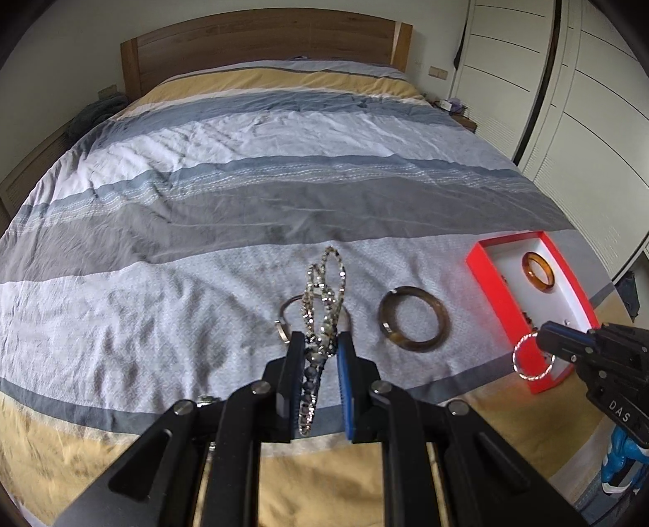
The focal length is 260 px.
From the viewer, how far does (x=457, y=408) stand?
0.060 metres

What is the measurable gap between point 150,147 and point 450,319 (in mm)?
731

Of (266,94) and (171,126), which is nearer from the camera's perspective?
(171,126)

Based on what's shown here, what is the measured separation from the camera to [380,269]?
0.941 feet

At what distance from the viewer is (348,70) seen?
1.059 m

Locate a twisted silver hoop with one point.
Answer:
(532,360)

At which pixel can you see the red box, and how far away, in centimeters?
(491, 300), 25.9 centimeters

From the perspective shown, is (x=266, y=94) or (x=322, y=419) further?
(x=266, y=94)

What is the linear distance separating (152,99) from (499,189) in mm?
1410

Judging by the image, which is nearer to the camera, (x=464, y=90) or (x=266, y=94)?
(x=266, y=94)

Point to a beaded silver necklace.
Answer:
[327,283]

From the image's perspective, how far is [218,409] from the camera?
0.217 ft

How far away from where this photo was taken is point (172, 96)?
0.829 m

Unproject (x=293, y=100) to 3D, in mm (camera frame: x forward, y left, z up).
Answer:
(760, 106, 575)

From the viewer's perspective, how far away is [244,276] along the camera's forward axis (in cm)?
26.0

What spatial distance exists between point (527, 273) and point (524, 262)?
0.85 inches

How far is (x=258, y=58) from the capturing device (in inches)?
43.31

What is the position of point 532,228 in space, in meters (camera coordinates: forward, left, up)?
(0.385, -0.423, 0.075)

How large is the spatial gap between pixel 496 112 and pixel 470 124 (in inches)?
9.31

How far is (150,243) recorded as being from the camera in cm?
28.2
